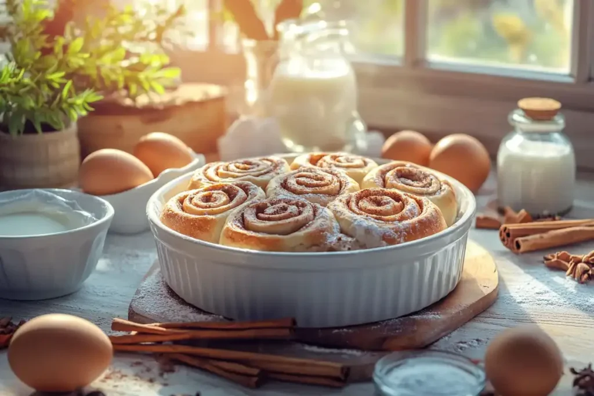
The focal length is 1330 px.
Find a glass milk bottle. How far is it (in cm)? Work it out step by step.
Position in the image: (314, 90)
Edge pixels: (313, 22), (315, 150)
Size in the image = √((315 − 313)² + (150 − 22)²) = 128 px
Actual size ≈ 13.0 cm
Distance from the camera = focal length × actual size ÷ size in the image = 1330 × 13.0 ÷ 128 = 135.1 cm
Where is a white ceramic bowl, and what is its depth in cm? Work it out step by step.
Position in the image: (313, 274)
Edge pixels: (163, 272), (460, 274)
Size in the image = √((460 − 163)² + (274 − 272)²) = 297 px
Actual size ≈ 21.8 cm
Distance from the camera = focal length × actual size ÷ size in the image = 1330 × 21.8 ÷ 297 = 97.6 cm
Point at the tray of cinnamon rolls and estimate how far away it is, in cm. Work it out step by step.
Position in the image: (313, 238)
Edge pixels: (154, 236), (465, 238)
Size in the image = √((465 − 154)² + (238 − 236)²) = 311 px
Actual size ≈ 23.4 cm
Distance from the camera = focal length × actual size ÷ size in the image = 1330 × 23.4 ÷ 311 = 100.1 cm
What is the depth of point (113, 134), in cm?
135.8
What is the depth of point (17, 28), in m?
1.25
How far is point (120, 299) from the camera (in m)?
1.06
